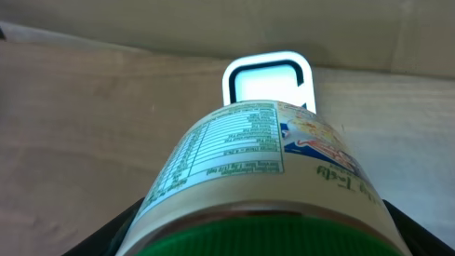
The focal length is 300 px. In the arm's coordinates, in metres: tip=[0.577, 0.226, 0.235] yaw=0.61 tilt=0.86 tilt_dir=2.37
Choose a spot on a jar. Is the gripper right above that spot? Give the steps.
Jar: at (253, 161)
Where the gripper would land: (268, 214)
Gap right in the picture ≈ 0.003 m
Gap up in the picture ≈ 0.010 m
Picture right, in the arm's axes = (cos(yaw), sin(yaw)) = (cos(0.61), sin(0.61)) = (0.820, 0.573)
Picture up, in the arm's axes = (-sin(yaw), cos(yaw)) = (-0.573, 0.820)
Move = gap right × picture right + gap up × picture up = 0.003 × (0.820, 0.573) + 0.010 × (-0.573, 0.820) = (-0.003, 0.010) m
Target = tip + move = (0.577, 0.226) + (-0.003, 0.010) = (0.574, 0.236) m
Length of the move = √((-0.003)² + 0.010²) = 0.010 m
Lined up (within 0.02 m)? 0.010 < 0.02, so yes
